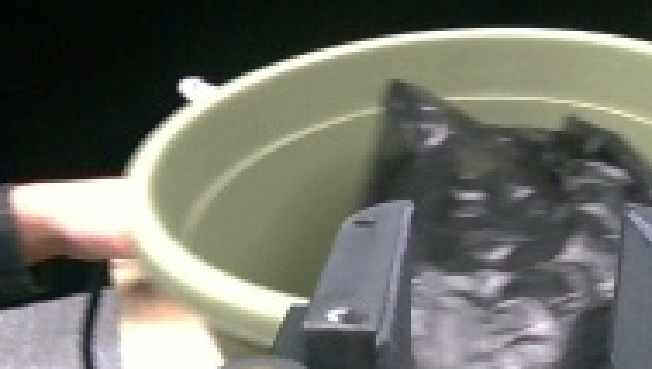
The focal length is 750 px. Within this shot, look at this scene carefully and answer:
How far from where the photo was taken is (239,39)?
129.2 cm

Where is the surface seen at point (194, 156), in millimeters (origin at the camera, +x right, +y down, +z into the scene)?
(-46, -10, 286)

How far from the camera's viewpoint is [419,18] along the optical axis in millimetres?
1352

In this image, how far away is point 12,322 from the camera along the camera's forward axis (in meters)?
1.72

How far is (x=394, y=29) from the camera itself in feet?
4.43

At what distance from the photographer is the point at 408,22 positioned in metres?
1.35

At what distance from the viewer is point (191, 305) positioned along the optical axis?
0.665ft

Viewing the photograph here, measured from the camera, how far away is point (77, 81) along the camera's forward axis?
4.155ft

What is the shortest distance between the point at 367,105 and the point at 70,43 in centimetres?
100.0

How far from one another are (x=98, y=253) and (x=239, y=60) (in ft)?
2.80

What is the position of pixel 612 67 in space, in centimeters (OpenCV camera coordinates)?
(12.2, -5.0, 30.7)

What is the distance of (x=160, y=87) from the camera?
4.259ft

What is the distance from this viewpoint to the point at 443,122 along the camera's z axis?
10.21 inches

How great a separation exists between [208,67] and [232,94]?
102.0 centimetres

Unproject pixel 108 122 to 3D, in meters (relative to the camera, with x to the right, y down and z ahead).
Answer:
(-0.349, -0.101, 1.304)

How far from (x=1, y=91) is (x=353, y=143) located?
3.433ft
